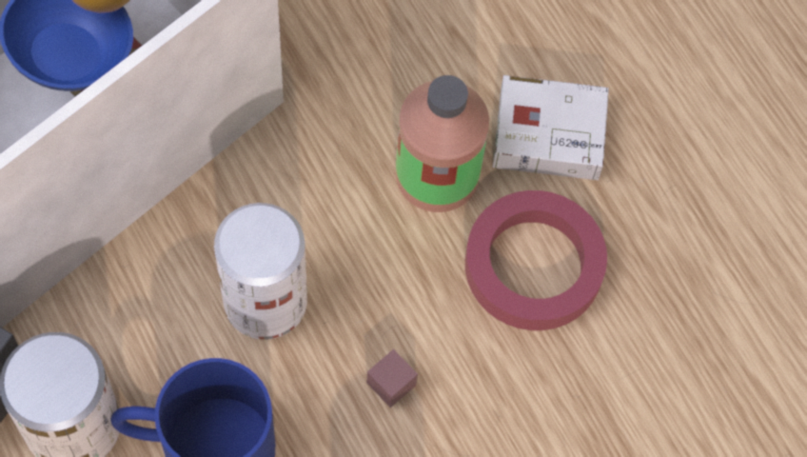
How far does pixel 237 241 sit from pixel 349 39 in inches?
11.08

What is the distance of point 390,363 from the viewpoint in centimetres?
130.3

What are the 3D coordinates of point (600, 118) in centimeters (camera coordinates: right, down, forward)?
(16.1, -9.0, 139.5)

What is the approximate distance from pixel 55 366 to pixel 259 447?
156 millimetres

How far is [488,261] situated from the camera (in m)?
1.344

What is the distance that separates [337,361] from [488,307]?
4.99 inches

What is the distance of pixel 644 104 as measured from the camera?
1434 mm

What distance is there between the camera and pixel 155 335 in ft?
4.377

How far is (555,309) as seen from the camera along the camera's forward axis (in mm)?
1330

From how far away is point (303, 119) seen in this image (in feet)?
4.643

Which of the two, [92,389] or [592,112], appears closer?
[92,389]

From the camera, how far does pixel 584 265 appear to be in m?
1.346

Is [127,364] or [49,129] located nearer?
[49,129]

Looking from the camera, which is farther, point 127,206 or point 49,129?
point 127,206

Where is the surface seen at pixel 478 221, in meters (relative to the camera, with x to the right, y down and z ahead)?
(0.060, -0.006, 1.358)

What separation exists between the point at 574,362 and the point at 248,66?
13.58 inches

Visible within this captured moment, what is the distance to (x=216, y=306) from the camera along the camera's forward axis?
134.6 cm

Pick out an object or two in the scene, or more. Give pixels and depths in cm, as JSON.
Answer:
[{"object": "mug", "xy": [206, 413], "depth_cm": 130.6}, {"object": "can", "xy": [60, 396], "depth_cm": 119.7}]
